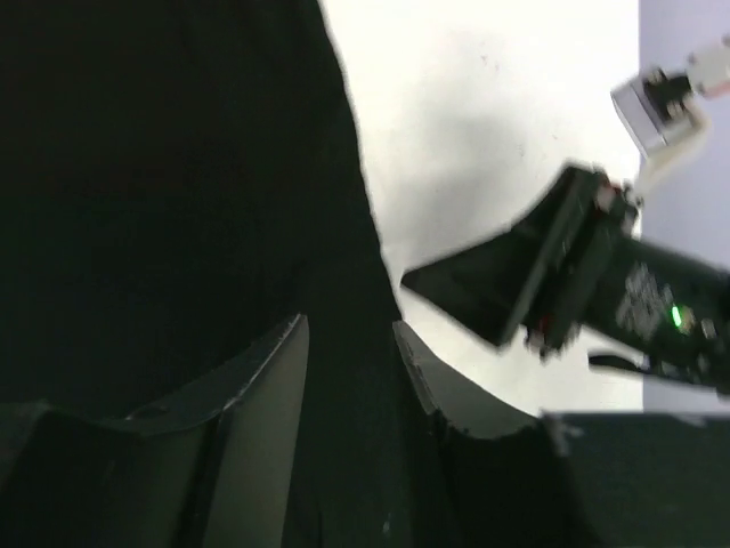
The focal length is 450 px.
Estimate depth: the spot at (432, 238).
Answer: 36.0cm
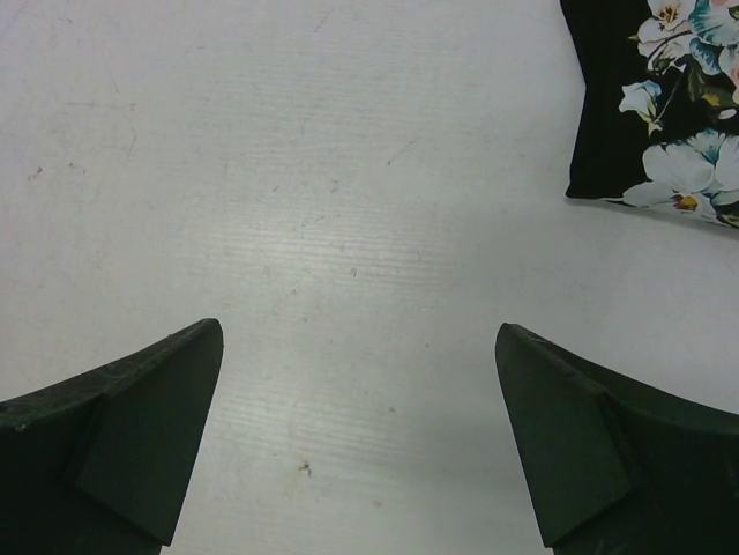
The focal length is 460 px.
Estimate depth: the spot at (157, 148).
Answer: 28.8cm
